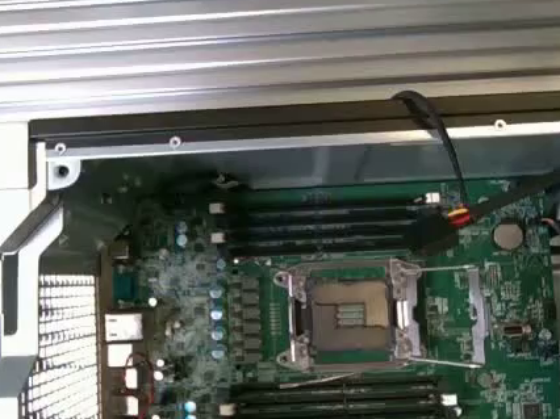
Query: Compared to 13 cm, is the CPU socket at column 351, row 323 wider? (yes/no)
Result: No.
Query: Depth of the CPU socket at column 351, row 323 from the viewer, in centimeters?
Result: 35.9
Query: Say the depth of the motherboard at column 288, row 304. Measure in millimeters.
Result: 362
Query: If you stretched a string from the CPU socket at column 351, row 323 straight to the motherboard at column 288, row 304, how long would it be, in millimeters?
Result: 46
